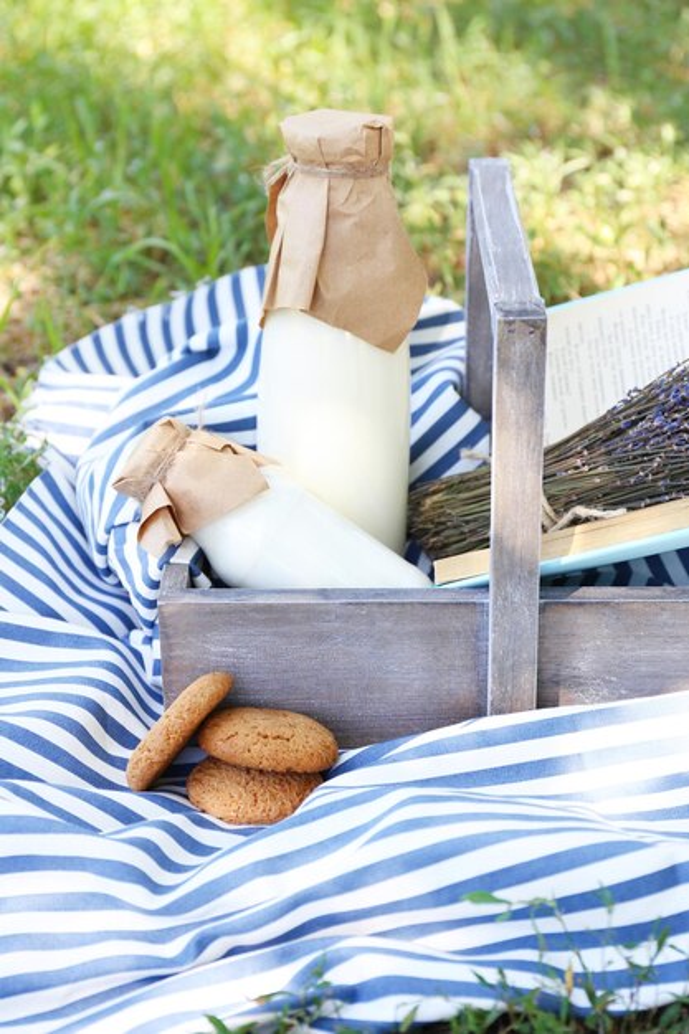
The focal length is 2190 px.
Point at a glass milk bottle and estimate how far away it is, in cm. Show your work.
Position in the image: (341, 322)
Edges: (331, 111), (347, 517)
Span in the image = sqrt((347 - 331)**2 + (517 - 111)**2) = 406 px
Real span ~ 20.8 cm
Distance = focal length * real span / span in the image = 2190 * 20.8 / 406 = 112.2 cm
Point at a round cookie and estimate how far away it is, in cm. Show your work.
Position in the image: (268, 740)
Edges: (199, 730), (336, 749)
Span in the image = sqrt((336 - 199)**2 + (749 - 730)**2) = 138 px
Real span ~ 6.7 cm
Distance = focal length * real span / span in the image = 2190 * 6.7 / 138 = 106.3 cm
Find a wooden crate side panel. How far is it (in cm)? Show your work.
Position in the image: (336, 658)
Edges: (161, 635), (484, 674)
Span in the image = sqrt((484 - 161)**2 + (674 - 635)**2) = 325 px
Real span ~ 16.2 cm
Distance = focal length * real span / span in the image = 2190 * 16.2 / 325 = 109.2 cm
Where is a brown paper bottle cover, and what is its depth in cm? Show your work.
Position in the image: (342, 230)
Edges: (319, 111), (364, 339)
Span in the image = sqrt((364 - 319)**2 + (339 - 111)**2) = 232 px
Real span ~ 11.7 cm
Distance = focal length * real span / span in the image = 2190 * 11.7 / 232 = 110.4 cm
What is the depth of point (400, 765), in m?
1.053
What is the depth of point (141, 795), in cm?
107.8
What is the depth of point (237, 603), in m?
1.072
